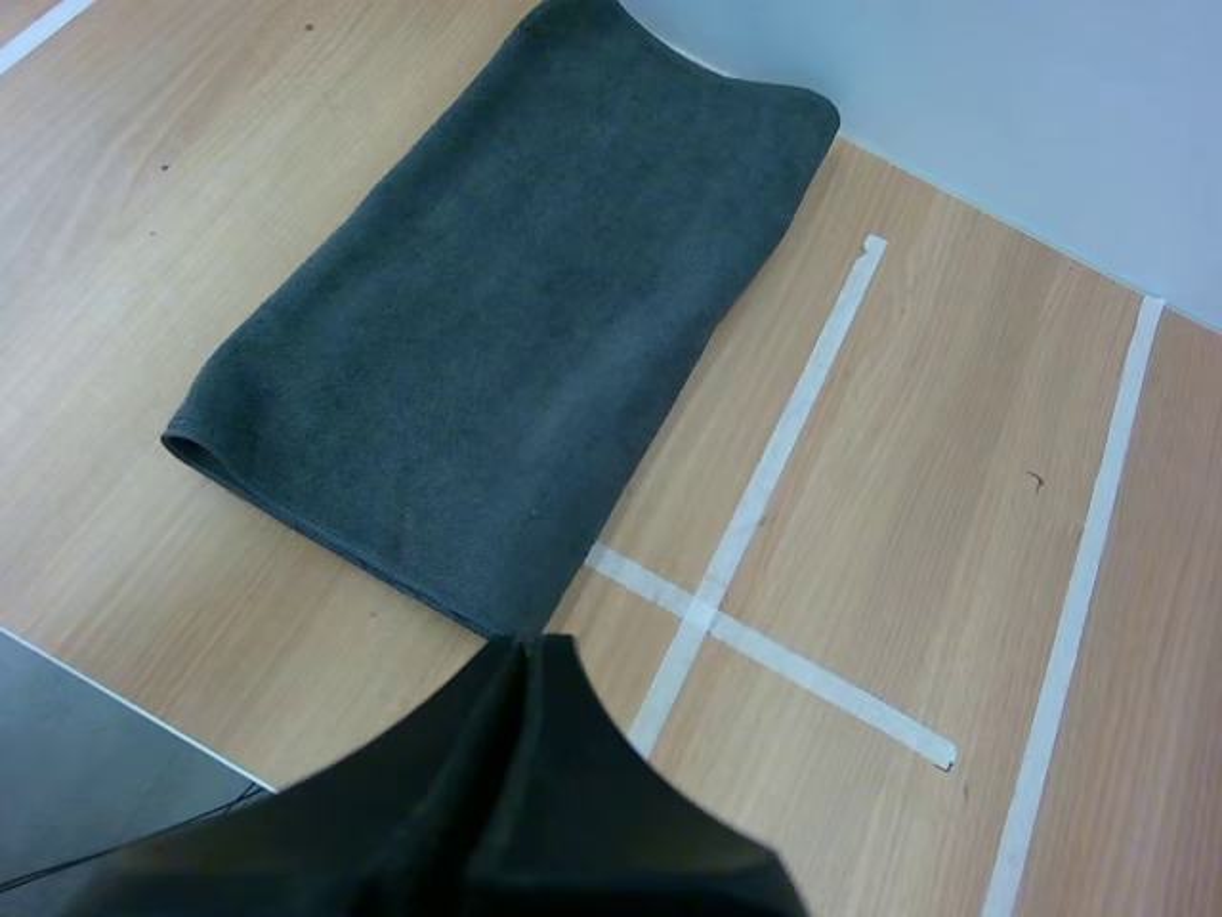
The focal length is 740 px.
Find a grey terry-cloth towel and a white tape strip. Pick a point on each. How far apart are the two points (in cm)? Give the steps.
Grey terry-cloth towel: at (443, 402), depth ≈ 33.5 cm
White tape strip: at (1041, 740), depth ≈ 33.4 cm
Offset in the image plane ≈ 31.2 cm
Depth offset = 33.5 - 33.4 = 0.1 cm
Distance = sqrt(offset in the image plane^2 + depth offset^2) = sqrt(31.2^2 + 0.1^2) = 31.2 cm
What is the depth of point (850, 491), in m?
0.364
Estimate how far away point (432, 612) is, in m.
0.316
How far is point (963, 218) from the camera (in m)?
0.436
